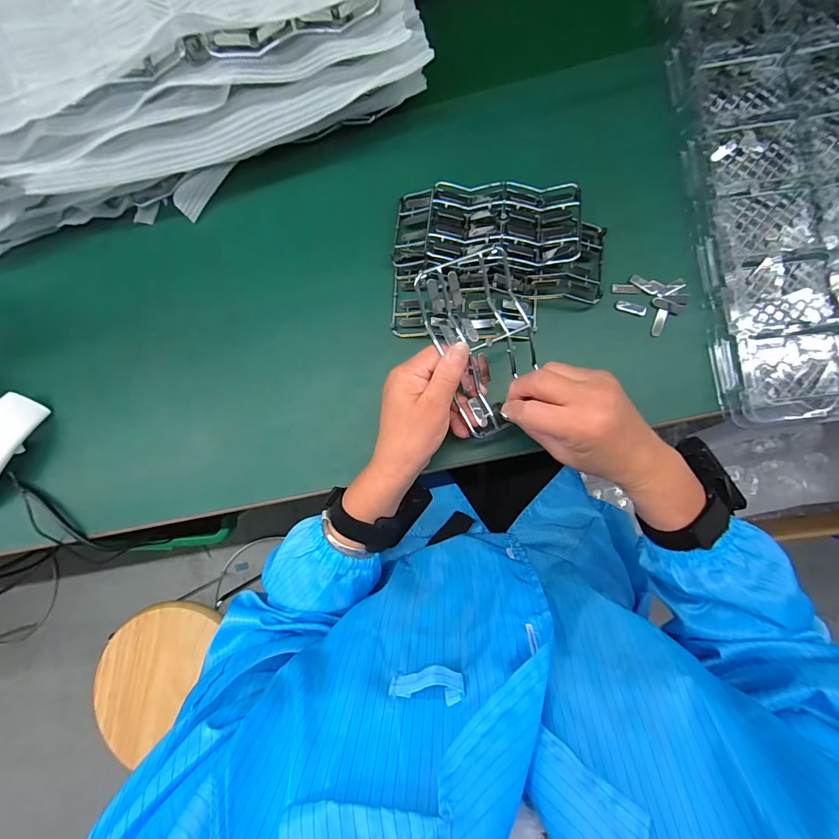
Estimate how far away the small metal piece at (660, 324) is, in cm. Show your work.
Edges: (664, 309), (653, 337)
Physical size ≈ 3.0 cm
Size in pixels = √((664 - 653)² + (337 - 309)²) = 30 px
Focal length ≈ 400 px
Distance = focal length × physical size / size in pixels = 400 × 3.0 / 30 = 40.0 cm
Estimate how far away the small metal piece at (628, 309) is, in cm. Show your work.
Edges: (614, 303), (646, 313)
Physical size ≈ 3.5 cm
Size in pixels = √((646 - 614)² + (313 - 303)²) = 34 px
Distance = focal length × physical size / size in pixels = 400 × 3.5 / 34 = 41.2 cm
